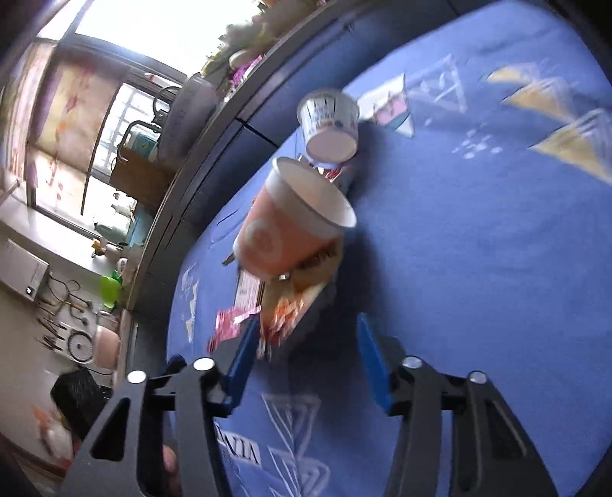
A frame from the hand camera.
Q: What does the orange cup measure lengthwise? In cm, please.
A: It measures roughly 9.8 cm.
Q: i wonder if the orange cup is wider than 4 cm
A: yep
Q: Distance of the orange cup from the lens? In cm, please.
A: 14.0 cm, roughly.
